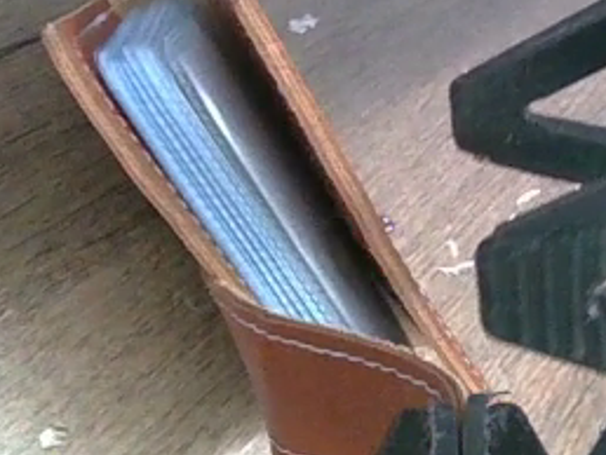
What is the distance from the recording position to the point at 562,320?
0.119 m

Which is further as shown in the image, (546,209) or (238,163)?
(238,163)

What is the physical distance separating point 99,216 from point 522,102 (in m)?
0.084

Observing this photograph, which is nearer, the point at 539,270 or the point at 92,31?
the point at 539,270

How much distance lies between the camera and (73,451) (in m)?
0.179

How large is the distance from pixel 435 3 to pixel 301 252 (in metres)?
0.113

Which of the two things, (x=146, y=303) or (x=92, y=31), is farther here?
(x=146, y=303)

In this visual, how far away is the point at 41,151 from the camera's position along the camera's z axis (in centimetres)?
17.9

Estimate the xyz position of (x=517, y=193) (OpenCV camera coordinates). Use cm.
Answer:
(6.5, -1.0, 27.3)

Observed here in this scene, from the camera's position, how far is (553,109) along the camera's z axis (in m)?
0.291

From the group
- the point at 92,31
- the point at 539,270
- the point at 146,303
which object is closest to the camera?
the point at 539,270

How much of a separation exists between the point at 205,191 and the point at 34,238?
0.032 m

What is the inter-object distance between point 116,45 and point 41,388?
0.204 feet

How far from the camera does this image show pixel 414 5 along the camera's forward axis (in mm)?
251

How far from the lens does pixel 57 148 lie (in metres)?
0.181

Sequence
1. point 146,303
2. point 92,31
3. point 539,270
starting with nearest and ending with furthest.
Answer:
point 539,270
point 92,31
point 146,303

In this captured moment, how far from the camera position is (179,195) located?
6.84 inches

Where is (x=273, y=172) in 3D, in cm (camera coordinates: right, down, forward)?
(-0.5, -1.0, 17.3)

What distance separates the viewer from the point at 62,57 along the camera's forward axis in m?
0.165

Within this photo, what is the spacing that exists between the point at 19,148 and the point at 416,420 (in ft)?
0.367

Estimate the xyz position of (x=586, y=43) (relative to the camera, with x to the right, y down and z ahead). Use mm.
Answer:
(52, -34, 162)

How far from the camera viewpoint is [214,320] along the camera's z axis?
0.200m

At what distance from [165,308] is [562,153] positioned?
0.278 ft
